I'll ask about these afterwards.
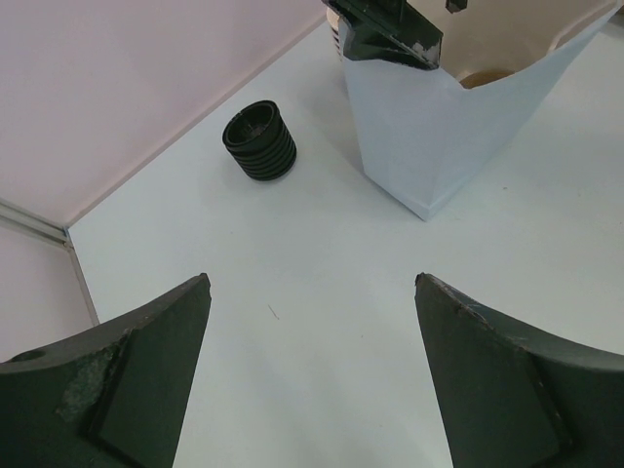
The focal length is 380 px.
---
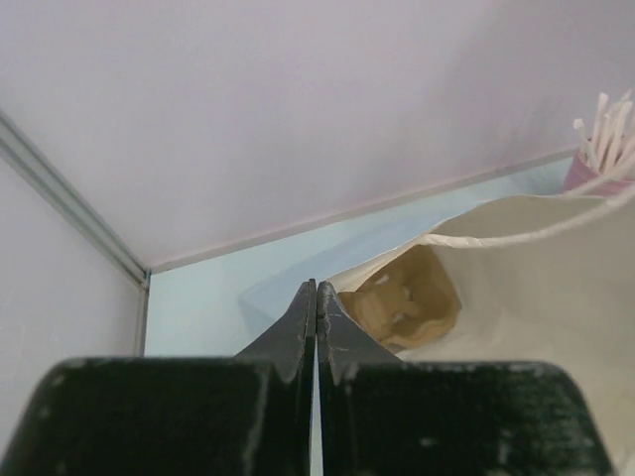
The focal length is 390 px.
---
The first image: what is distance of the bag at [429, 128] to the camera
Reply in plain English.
That's 31.4 cm.

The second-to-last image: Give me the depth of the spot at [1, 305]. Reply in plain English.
It's 51.3 cm away.

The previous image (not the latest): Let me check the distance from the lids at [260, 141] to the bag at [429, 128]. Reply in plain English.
Best guess: 25.6 cm.

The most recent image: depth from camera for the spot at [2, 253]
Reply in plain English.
Roughly 48.1 cm.

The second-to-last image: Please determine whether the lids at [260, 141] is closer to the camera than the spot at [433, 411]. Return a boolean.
false

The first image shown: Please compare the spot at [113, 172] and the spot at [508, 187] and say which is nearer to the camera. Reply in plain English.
The spot at [508, 187] is the nearer one.

